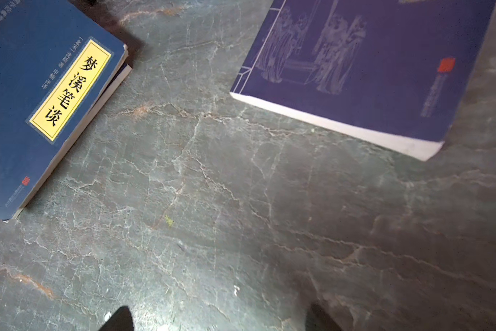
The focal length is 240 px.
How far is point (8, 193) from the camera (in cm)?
22.1
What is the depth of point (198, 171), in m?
0.191
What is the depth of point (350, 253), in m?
0.143
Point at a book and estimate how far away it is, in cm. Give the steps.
Position in the image: (359, 62)
Endpoints: (273, 2), (472, 67)
Size in pixels = √((472 - 273)² + (67 - 2)²) = 209 px
True size ≈ 13.5 cm
Depth = focal length · true size / size in pixels = 240 · 13.5 / 209 = 15.5 cm
